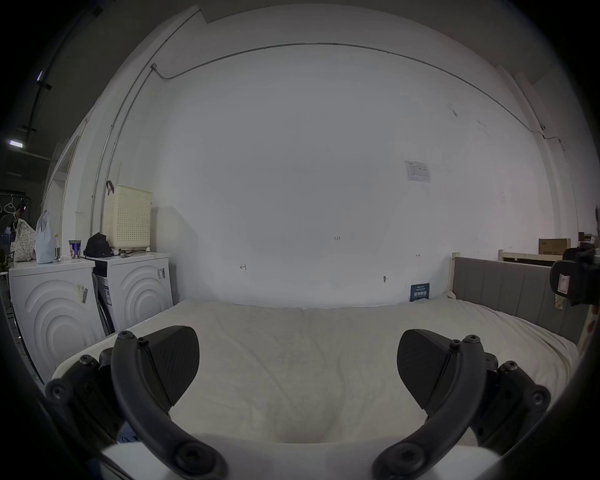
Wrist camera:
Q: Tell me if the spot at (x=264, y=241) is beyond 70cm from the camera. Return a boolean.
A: true
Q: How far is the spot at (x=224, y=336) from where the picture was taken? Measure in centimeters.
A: ~66.9cm
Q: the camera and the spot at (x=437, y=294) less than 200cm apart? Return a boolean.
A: true
